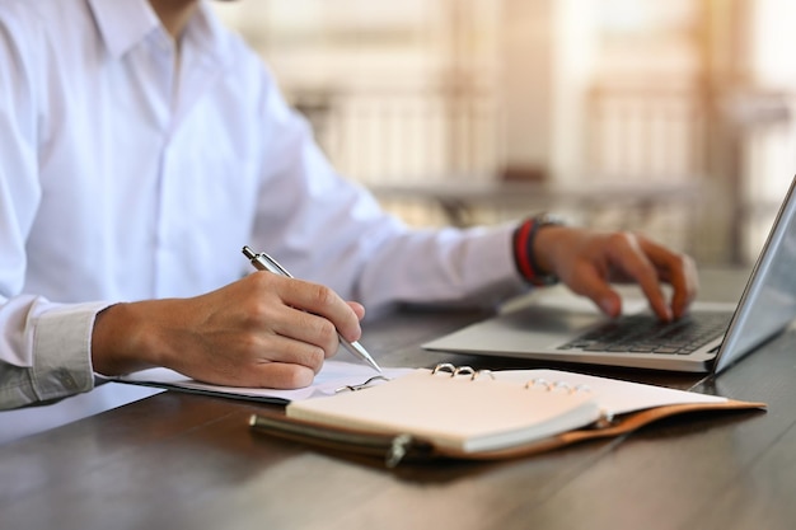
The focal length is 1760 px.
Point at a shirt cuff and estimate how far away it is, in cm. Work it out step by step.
Position in the image: (64, 351)
Edge pixels: (51, 399), (76, 304)
Size in pixels = sqrt((76 - 51)^2 + (399 - 304)^2) = 98 px
Real size ≈ 7.3 cm
Depth = focal length * real size / size in pixels = 1760 * 7.3 / 98 = 131.1 cm
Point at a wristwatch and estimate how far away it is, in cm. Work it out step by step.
Position in the image: (528, 248)
Edge pixels: (530, 284), (535, 215)
Size in pixels = sqrt((535 - 530)^2 + (284 - 215)^2) = 69 px
Real size ≈ 6.6 cm
Depth = focal length * real size / size in pixels = 1760 * 6.6 / 69 = 168.3 cm
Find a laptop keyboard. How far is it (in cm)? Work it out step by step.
Position in the image: (652, 334)
Edge pixels: (558, 347), (726, 327)
Size in pixels = sqrt((726 - 558)^2 + (347 - 327)^2) = 169 px
Real size ≈ 13.9 cm
Depth = focal length * real size / size in pixels = 1760 * 13.9 / 169 = 144.8 cm
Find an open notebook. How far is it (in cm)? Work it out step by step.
Position in the image: (481, 414)
Edge pixels: (252, 426), (759, 403)
Size in pixels = sqrt((759 - 252)^2 + (426 - 403)^2) = 508 px
Real size ≈ 32.0 cm
Depth = focal length * real size / size in pixels = 1760 * 32.0 / 508 = 110.9 cm
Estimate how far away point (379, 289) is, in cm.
178.7
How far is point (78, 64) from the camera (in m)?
1.58
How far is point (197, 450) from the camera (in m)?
1.10
